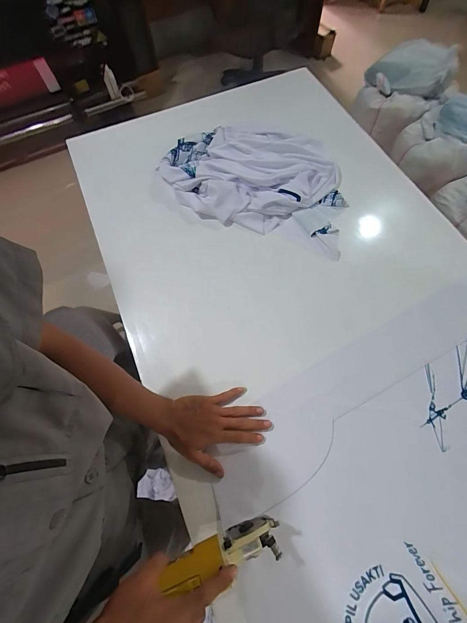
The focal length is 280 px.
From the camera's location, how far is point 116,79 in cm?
193.0

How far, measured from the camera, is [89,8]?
61.03 inches

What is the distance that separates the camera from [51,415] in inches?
10.52

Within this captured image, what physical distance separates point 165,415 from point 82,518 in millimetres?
186

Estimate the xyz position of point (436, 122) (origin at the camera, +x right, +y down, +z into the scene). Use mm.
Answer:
(697, -649, 971)

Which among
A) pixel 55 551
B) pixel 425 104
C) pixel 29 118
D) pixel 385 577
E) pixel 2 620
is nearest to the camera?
pixel 2 620

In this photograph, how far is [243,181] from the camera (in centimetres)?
70.0

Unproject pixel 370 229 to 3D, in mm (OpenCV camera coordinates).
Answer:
(309, -184, 636)

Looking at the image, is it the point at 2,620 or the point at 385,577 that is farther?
the point at 385,577

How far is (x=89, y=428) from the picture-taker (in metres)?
0.32

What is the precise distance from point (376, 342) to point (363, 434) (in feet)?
0.57

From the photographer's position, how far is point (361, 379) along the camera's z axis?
0.54 metres

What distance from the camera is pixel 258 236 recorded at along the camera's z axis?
0.69 m

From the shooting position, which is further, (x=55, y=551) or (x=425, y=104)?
(x=425, y=104)

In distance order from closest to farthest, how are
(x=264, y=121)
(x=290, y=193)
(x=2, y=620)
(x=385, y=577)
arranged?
(x=2, y=620)
(x=385, y=577)
(x=290, y=193)
(x=264, y=121)

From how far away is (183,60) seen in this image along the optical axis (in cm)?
203.2

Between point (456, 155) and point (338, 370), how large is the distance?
982mm

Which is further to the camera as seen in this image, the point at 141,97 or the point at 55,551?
the point at 141,97

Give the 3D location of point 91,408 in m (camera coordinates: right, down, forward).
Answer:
(-0.164, 0.112, 0.325)

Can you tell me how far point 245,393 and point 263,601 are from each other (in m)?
0.30

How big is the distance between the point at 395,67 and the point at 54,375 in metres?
1.48

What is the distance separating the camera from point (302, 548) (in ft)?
1.47

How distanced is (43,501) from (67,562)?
12.1 cm
